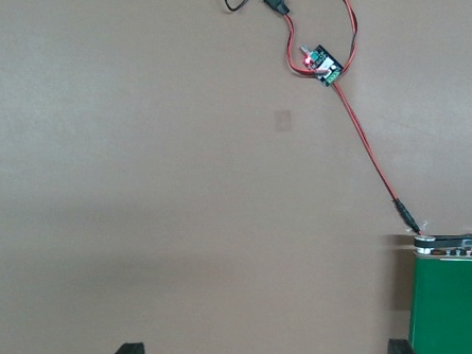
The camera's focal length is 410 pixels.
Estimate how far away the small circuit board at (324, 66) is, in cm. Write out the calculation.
True size ≈ 6.4 cm
Endpoints: (303, 46), (336, 78)
Apparent size = √((336 − 303)² + (78 − 46)²) = 46 px
Distance from the camera = focal length × true size ÷ apparent size = 410 × 6.4 ÷ 46 = 57.0 cm
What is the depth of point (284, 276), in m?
0.61
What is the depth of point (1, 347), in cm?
59.6
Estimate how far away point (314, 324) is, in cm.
62.2
